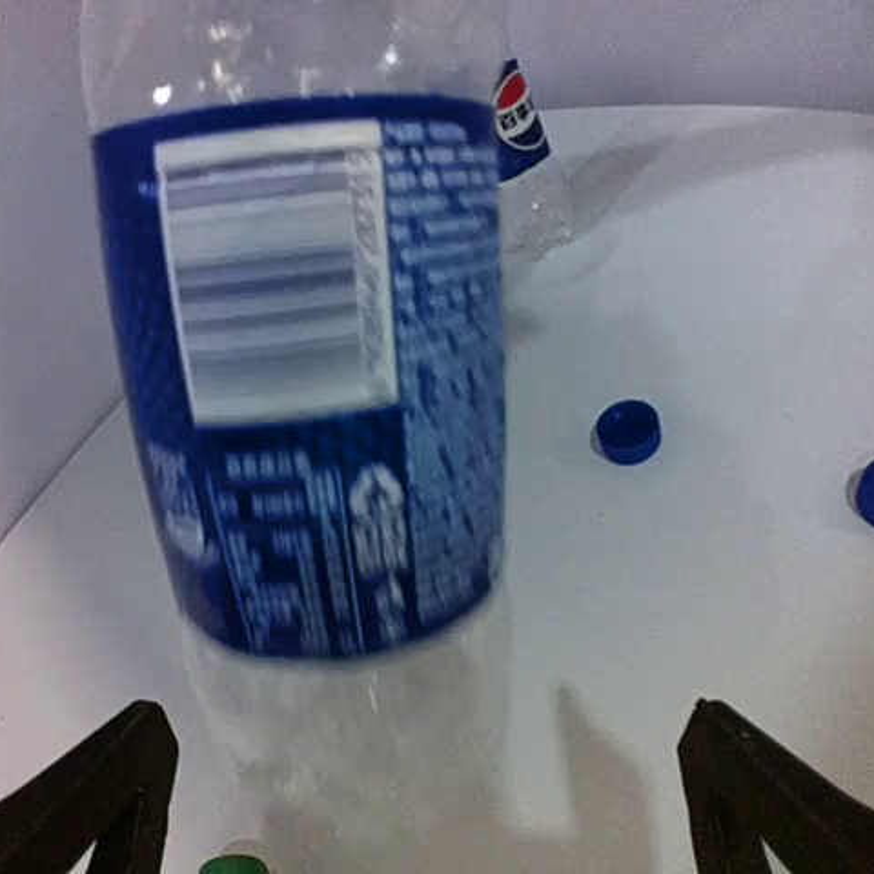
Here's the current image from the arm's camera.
(1) Is the blue cap at x=630, y=423 to the right or left of the gripper in the image?
Solution: right
(2) Would the fingers be to the left of the label in this picture? Yes or no?
Solution: yes
(3) Does forward motion of 35 centimeters put the gripper's fingertips on the far side of the point level with the blue cap at x=630, y=423? Yes or no?
Solution: yes
(4) In the photo, compared with the label, is the blue cap at x=630, y=423 down or up?
Solution: down
